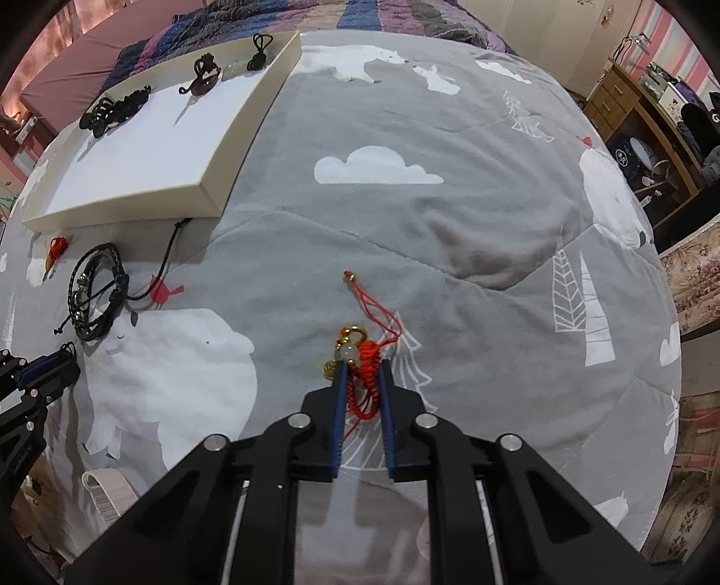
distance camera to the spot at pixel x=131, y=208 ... 13 cm
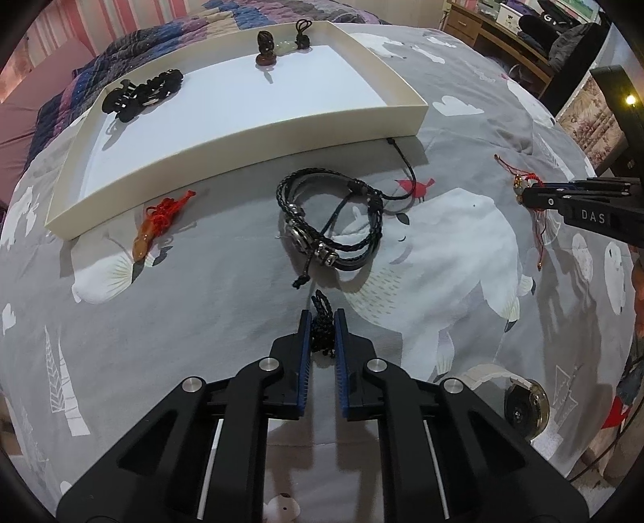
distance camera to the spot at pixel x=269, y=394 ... 7 cm
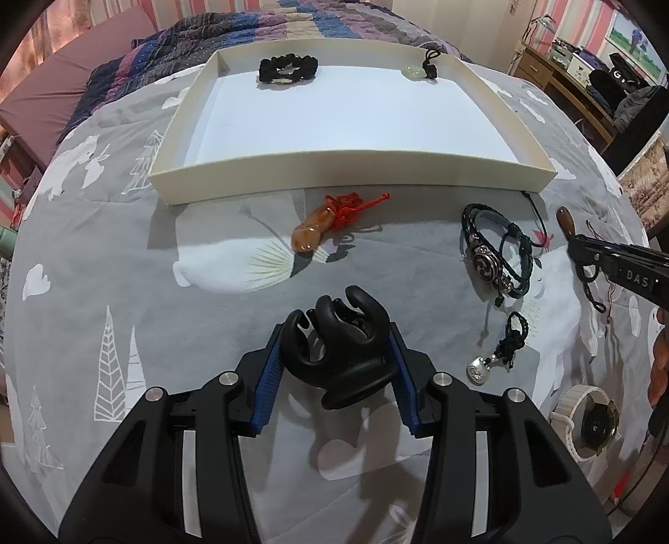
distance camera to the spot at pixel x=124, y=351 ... 11 cm
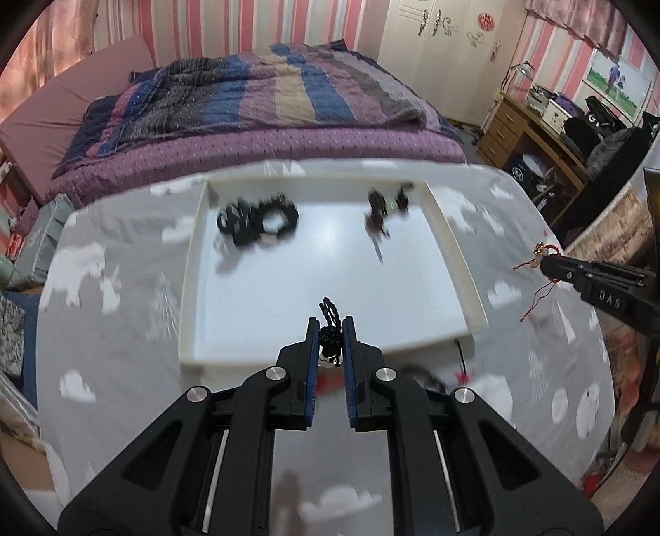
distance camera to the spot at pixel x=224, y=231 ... 27 cm
